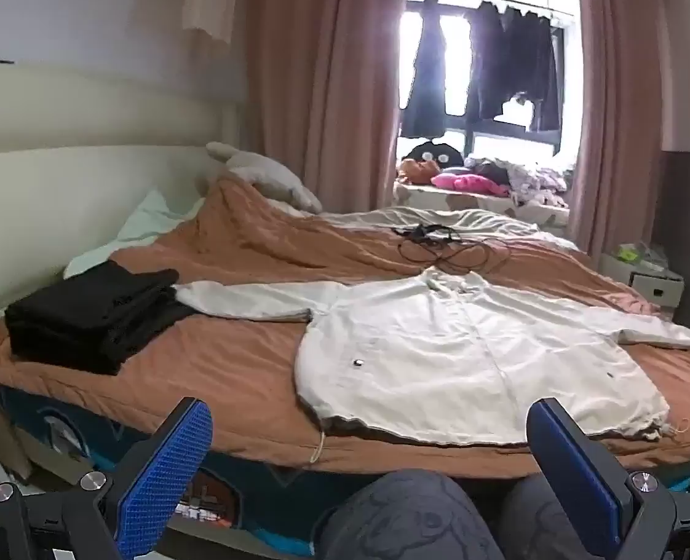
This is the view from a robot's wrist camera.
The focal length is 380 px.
Compare the depth of the spot at pixel [574, 60] and the spot at pixel [687, 274]; which is closer to the camera? Reply in plain English.
I'd say the spot at pixel [687, 274].
Please tell me the depth of the spot at pixel [436, 436] as seen from the camera. Use centimeters. A rough figure will do. Reply in plain English.
Approximately 44 centimeters.
What's the as-the-crow-flies distance from the spot at pixel [483, 102] to the spot at pixel [658, 132]? Use centimeters. A rough figure will do. Reply in plain English.
roughly 119 centimeters
What's the 3D distance the spot at pixel [462, 14] to the spot at pixel [687, 274]? Use centimeters. A rough figure will do. Reply in plain English.
Just about 230 centimeters.
Estimate the distance between the camera and the spot at pixel [539, 40]. Use centimeters. A rough figure will do. Reply in plain English.
Roughly 192 centimeters from the viewpoint.
Which is nearer to us in this shot, the spot at pixel [658, 132] or the spot at pixel [462, 14]? Reply in plain English.
Looks like the spot at pixel [658, 132].
In this picture, how far from the camera is the spot at pixel [483, 102]? Use centimeters. A rough figure will do. Reply in plain English.
It's 214 centimeters away.
